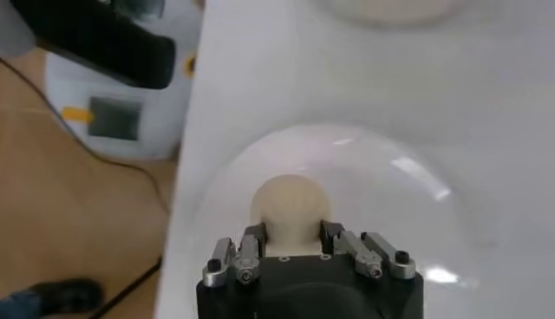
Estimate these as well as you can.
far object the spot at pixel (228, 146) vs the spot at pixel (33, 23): The spot at pixel (33, 23).
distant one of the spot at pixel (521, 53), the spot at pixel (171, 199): The spot at pixel (171, 199).
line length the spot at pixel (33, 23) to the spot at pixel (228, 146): 552 mm.
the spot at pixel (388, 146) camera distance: 335 mm.
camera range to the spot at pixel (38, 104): 1068 mm.
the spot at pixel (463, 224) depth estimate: 344 mm.
